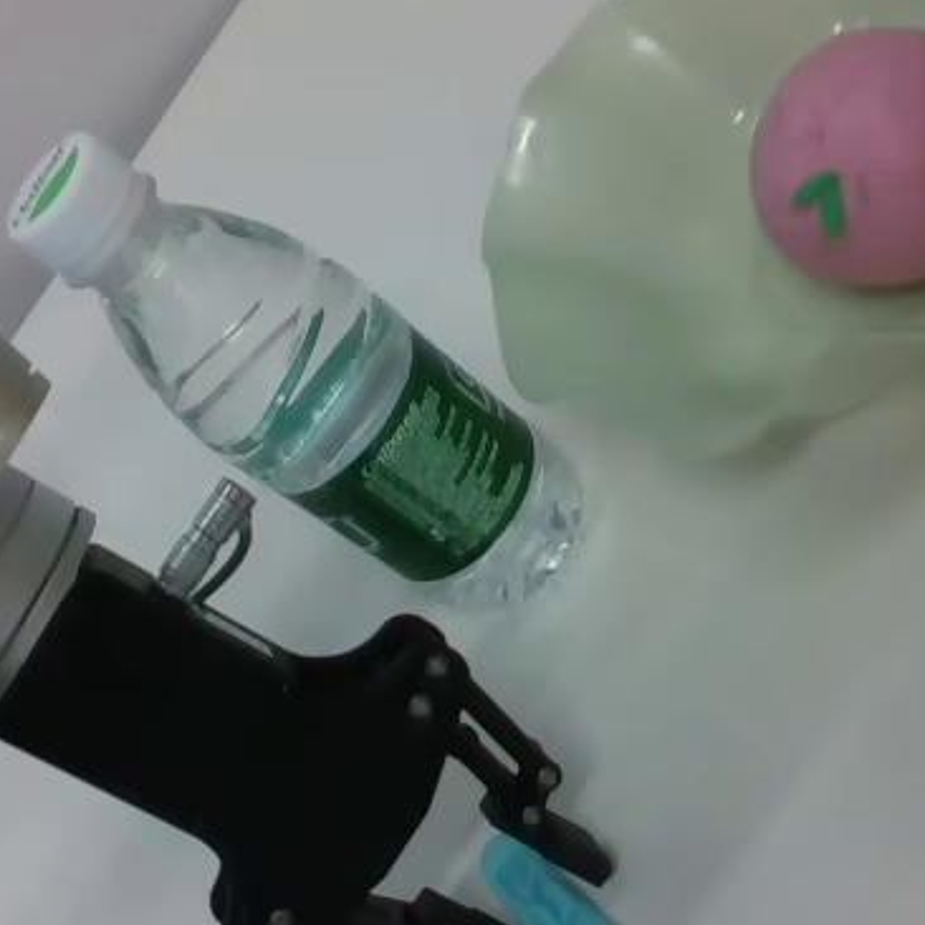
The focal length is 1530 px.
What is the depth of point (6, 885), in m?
0.567
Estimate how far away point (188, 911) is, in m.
0.491
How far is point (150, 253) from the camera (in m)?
0.371
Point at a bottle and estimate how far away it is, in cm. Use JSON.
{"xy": [352, 410], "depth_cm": 39.4}
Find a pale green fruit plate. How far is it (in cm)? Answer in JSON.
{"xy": [668, 334], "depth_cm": 44.2}
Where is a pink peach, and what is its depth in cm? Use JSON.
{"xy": [875, 160], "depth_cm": 37.1}
